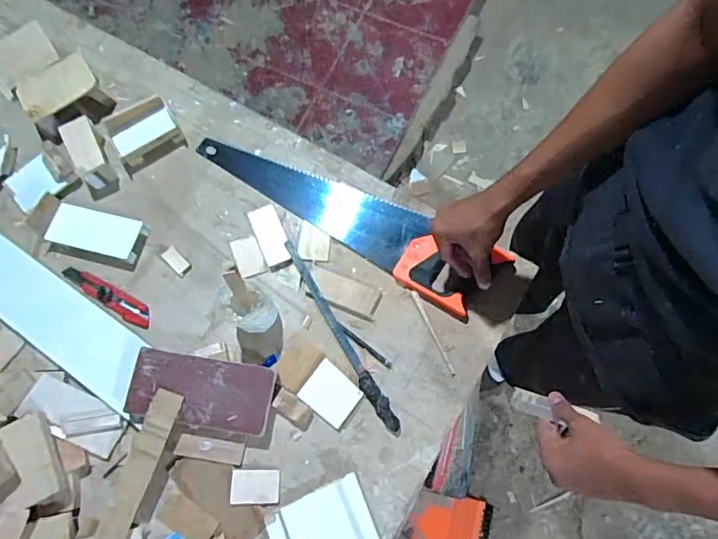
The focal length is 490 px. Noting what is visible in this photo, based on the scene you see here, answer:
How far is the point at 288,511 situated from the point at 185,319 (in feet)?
1.016

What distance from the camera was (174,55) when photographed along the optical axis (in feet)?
4.914

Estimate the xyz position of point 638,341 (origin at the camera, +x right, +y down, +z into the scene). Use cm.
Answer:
(26.0, 6.7, 45.4)

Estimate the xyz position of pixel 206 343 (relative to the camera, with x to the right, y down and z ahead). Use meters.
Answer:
(-0.224, 0.109, 0.719)

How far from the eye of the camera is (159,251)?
76.5 cm

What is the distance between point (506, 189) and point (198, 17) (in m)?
1.397

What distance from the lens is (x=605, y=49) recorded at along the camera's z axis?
1581 millimetres

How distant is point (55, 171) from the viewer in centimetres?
78.9

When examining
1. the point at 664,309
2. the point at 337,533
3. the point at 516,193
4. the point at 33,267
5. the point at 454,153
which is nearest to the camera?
the point at 664,309

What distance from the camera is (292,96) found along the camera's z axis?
4.850ft

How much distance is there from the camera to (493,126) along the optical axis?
153.7cm

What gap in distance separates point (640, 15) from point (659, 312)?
1.638 metres

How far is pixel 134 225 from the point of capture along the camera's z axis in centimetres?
76.3

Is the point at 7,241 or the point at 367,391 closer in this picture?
the point at 367,391

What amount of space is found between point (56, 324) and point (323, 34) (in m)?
1.190

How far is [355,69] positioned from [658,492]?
135.6 cm

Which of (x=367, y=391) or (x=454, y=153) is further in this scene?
(x=454, y=153)

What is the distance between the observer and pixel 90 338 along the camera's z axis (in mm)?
723

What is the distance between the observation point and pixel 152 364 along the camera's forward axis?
67.7 centimetres

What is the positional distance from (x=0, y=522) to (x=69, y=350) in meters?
0.226

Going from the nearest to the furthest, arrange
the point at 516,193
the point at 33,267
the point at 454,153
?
the point at 516,193
the point at 33,267
the point at 454,153

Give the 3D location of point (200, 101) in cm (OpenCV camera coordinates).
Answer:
(-27.0, -28.7, 83.3)

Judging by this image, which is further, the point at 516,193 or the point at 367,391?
the point at 367,391
